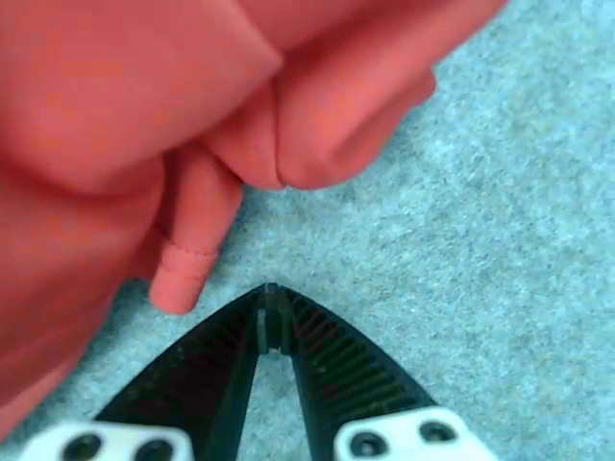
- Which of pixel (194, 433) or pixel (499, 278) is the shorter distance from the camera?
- pixel (194, 433)
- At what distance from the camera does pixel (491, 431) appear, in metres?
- 0.149 m
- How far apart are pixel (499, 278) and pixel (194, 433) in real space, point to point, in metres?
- 0.106 m
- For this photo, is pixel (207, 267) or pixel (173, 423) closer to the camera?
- pixel (173, 423)
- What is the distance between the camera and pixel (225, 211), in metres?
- 0.106 m
